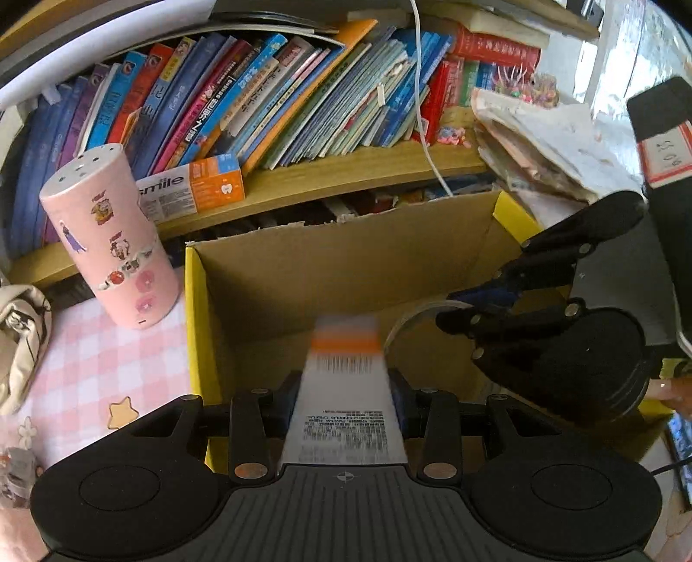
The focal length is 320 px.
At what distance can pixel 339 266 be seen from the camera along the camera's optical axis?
23.1 centimetres

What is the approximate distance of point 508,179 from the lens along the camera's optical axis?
360 millimetres

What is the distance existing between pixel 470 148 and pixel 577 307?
1.462 feet

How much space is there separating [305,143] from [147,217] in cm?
22.4

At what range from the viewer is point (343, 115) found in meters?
0.369

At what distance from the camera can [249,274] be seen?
208 mm

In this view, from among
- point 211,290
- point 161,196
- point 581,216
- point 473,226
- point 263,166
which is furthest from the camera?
point 263,166

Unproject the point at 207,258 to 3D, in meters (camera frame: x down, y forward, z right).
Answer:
(-0.025, 0.189, -0.087)

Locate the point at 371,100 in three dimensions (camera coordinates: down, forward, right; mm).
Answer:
(-262, 370, 33)

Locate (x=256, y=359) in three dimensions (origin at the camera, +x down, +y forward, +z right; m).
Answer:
(0.051, 0.262, -0.077)

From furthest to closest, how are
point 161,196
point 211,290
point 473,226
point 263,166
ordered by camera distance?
point 263,166
point 161,196
point 473,226
point 211,290

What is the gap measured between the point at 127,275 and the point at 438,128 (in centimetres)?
47.3

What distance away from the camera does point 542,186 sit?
342mm

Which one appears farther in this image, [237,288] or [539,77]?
[539,77]

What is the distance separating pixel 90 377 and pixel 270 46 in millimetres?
390

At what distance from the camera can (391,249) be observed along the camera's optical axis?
23.6cm

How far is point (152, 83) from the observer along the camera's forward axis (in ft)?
0.798

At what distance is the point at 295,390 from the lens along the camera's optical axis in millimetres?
110

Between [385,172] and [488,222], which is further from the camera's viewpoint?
[385,172]

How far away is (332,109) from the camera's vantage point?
1.171 ft

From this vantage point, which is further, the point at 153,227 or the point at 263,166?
the point at 263,166

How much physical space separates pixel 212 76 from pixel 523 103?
0.455 metres

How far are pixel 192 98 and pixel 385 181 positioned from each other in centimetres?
26.0
